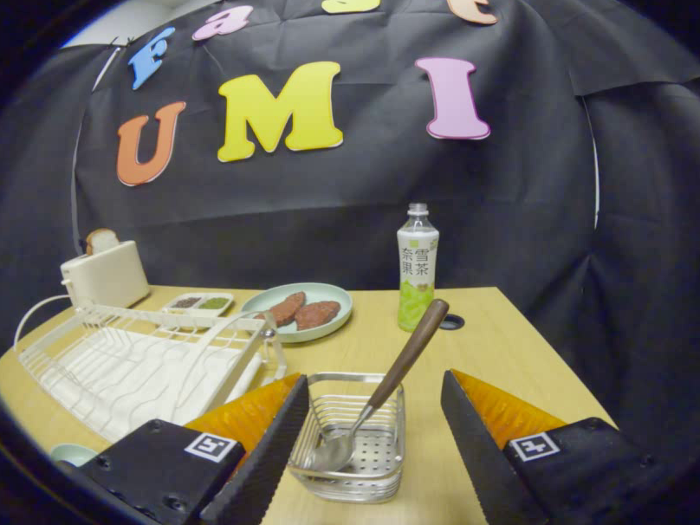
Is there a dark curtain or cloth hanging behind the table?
Yes, a dark cloth hangs behind the table.
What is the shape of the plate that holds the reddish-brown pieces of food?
The plate is round.
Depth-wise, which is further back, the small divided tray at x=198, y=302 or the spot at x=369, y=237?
the spot at x=369, y=237
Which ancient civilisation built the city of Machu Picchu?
The Inca civilisation built Machu Picchu.
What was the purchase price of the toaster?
The photo cannot show that.
